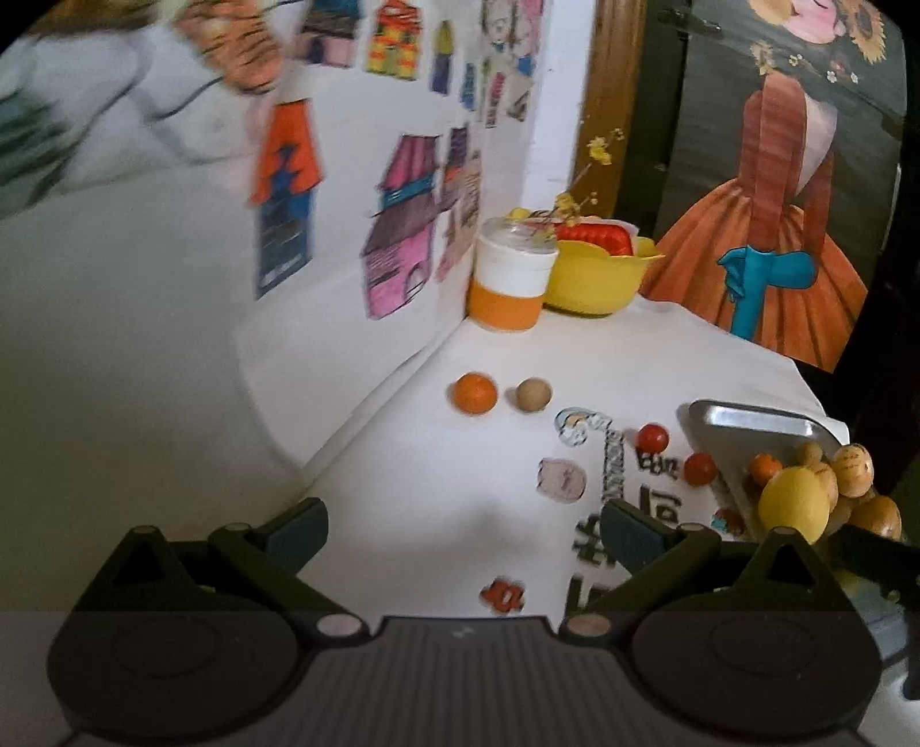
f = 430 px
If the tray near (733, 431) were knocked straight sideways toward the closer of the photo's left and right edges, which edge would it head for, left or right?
right

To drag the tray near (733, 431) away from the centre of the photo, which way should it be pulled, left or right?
right

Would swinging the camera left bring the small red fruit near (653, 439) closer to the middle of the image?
no

